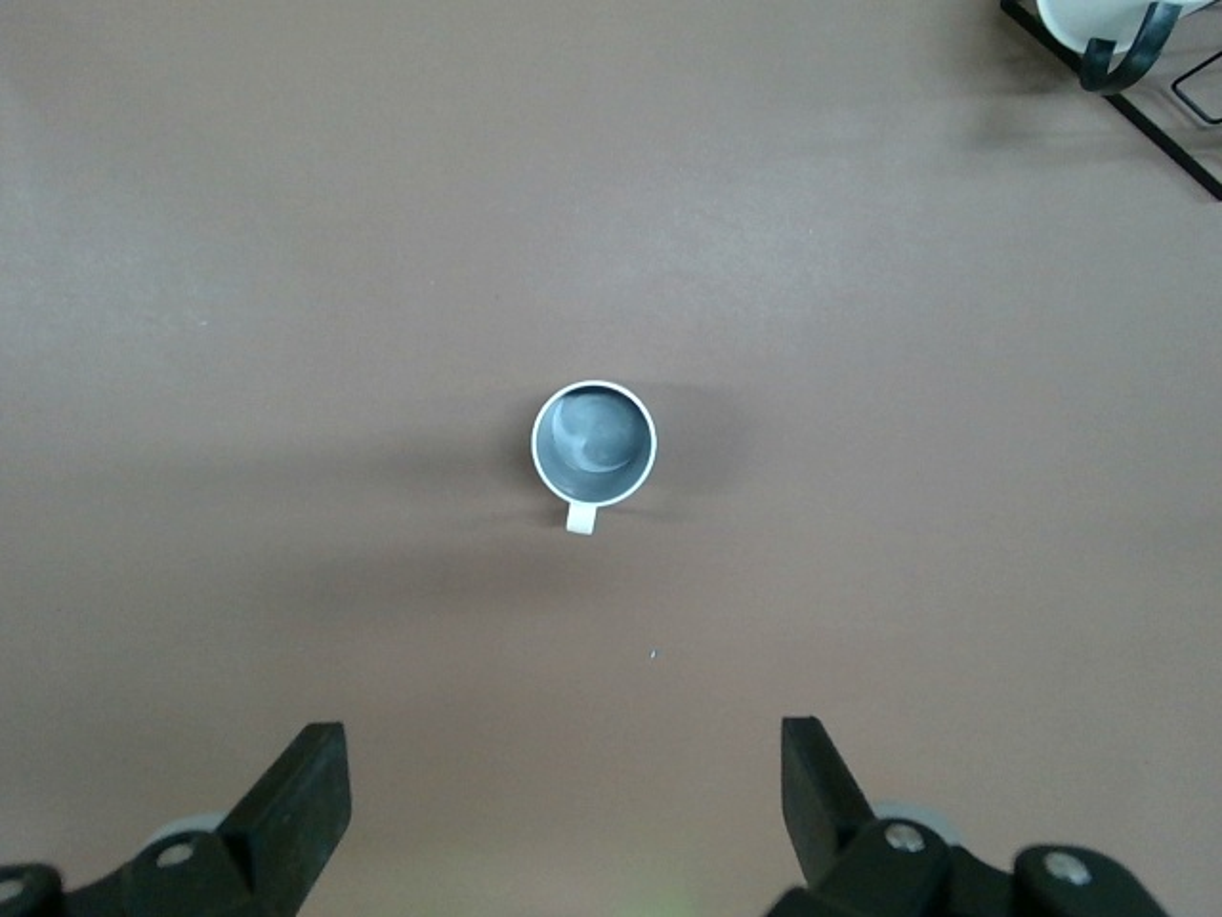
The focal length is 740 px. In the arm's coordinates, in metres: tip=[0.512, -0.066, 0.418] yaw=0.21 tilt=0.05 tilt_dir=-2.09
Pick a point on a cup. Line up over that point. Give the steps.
Cup: pixel (592, 438)
Going straight down, the gripper lands at: (616, 454)
Error right in the picture ≈ -0.018 m
Error up in the picture ≈ 0.013 m
Picture right, in the arm's axes = (cos(yaw), sin(yaw)) = (cos(0.21), sin(0.21)) = (0.978, 0.208)
Picture up, in the arm's axes = (-sin(yaw), cos(yaw)) = (-0.208, 0.978)
Move = error right * picture right + error up * picture up = -0.018 * (0.978, 0.208) + 0.013 * (-0.208, 0.978) = (-0.020, 0.009) m
Goal = tip + move = (0.512, -0.066) + (-0.020, 0.009) = (0.492, -0.057) m
Length of the move = sqrt((-0.020)^2 + 0.009^2) = 0.022 m
Lined up already (within 0.02 m)? 0.022 >= 0.02, so no
